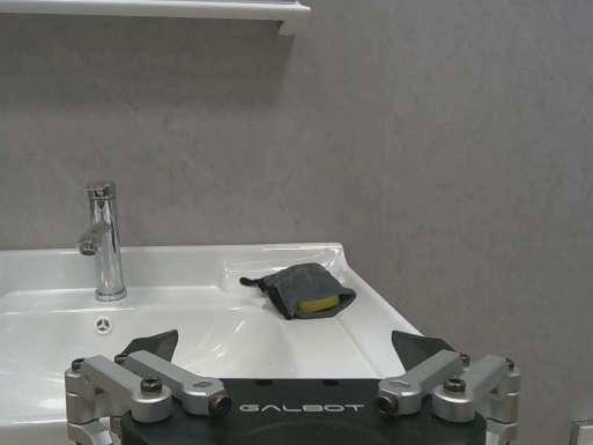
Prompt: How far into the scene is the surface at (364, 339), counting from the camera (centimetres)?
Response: Depth: 56.5 centimetres.

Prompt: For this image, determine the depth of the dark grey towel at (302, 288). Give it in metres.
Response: Approximately 0.665 metres.

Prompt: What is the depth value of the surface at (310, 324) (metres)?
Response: Approximately 0.635 metres.

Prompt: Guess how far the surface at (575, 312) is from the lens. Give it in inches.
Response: Maybe 37.9 inches.

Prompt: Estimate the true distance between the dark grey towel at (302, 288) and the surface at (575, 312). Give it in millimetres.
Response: 646 millimetres or so.

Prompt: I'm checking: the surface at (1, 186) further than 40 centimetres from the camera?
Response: Yep

